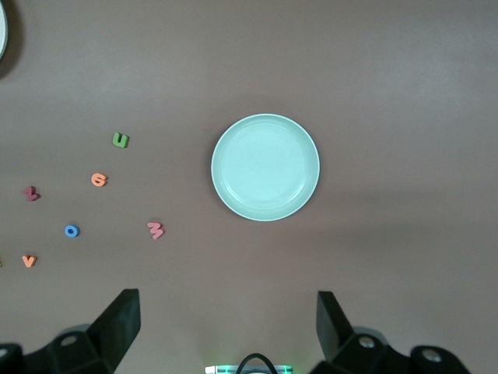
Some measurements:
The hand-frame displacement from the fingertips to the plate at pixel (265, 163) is 43 mm to the right, 59 mm up and 415 mm forward.
